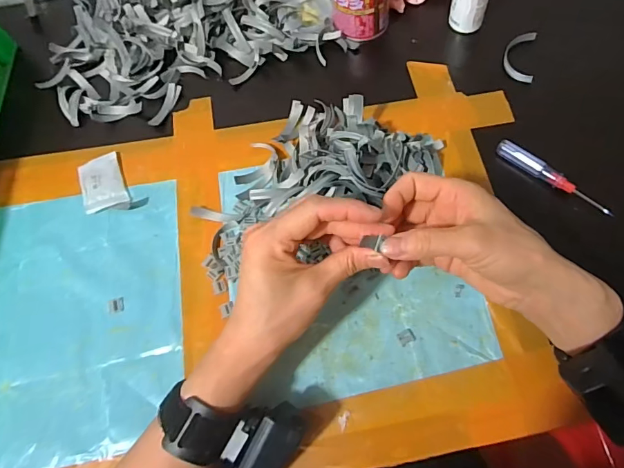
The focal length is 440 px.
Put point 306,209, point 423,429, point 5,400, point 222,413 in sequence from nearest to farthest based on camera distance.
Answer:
point 306,209 → point 222,413 → point 423,429 → point 5,400

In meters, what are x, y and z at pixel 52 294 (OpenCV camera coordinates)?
(-0.230, 0.054, 0.426)

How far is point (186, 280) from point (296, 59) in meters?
0.288

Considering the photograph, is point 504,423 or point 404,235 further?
point 504,423

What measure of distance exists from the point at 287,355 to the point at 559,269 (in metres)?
0.223

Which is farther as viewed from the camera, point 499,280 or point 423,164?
point 423,164

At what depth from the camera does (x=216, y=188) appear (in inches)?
17.74

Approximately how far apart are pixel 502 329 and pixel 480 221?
5.01 inches

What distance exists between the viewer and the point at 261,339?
292 millimetres

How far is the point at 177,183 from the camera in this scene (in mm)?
456

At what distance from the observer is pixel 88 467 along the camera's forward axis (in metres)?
0.361

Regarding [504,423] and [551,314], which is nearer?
[551,314]

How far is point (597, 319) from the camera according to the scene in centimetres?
28.4

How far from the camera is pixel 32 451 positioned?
0.374 meters

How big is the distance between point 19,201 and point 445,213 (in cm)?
42.1

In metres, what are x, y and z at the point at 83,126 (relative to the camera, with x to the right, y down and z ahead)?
(-0.242, -0.117, 0.502)

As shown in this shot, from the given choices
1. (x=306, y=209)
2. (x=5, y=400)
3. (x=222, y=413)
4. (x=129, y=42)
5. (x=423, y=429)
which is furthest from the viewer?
(x=129, y=42)

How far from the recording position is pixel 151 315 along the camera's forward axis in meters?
0.404

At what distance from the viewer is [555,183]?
39.3 centimetres

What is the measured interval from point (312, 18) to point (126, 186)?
280 millimetres

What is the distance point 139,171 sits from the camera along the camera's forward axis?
18.52 inches

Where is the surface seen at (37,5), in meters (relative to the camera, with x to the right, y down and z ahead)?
(-0.345, -0.292, 0.597)

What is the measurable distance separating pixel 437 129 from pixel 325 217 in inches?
8.88
